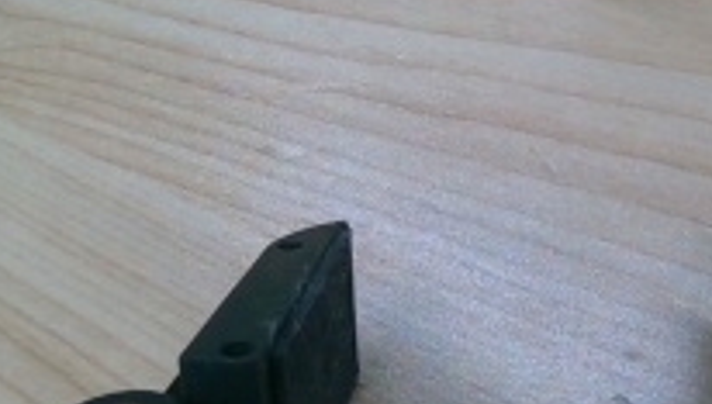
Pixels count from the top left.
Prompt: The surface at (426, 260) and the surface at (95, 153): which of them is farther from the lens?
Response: the surface at (95, 153)

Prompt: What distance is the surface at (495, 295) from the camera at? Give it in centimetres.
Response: approximately 11.3 cm

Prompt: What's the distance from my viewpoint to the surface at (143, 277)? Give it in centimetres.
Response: approximately 12.5 cm

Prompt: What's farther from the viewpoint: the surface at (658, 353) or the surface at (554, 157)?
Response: the surface at (554, 157)

